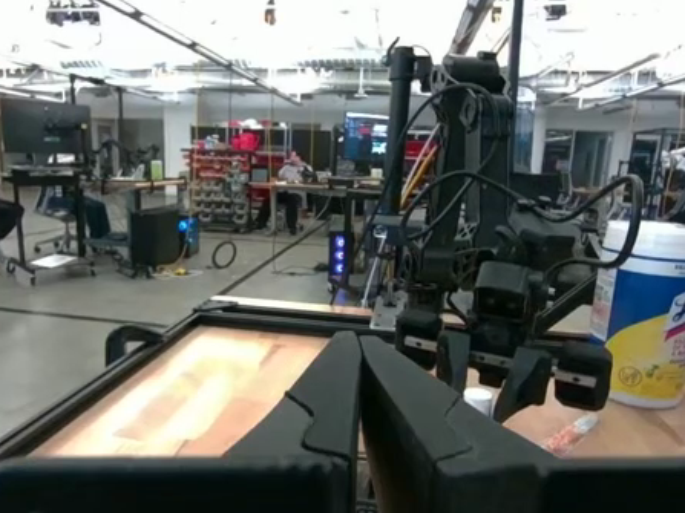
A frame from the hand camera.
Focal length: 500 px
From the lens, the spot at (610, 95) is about 437.1cm away.
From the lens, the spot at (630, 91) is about 434.8cm away.
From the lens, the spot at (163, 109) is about 461.6cm away.
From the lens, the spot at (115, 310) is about 279.7cm away.
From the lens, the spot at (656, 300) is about 54.7cm away.
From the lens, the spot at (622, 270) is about 56.2cm away.
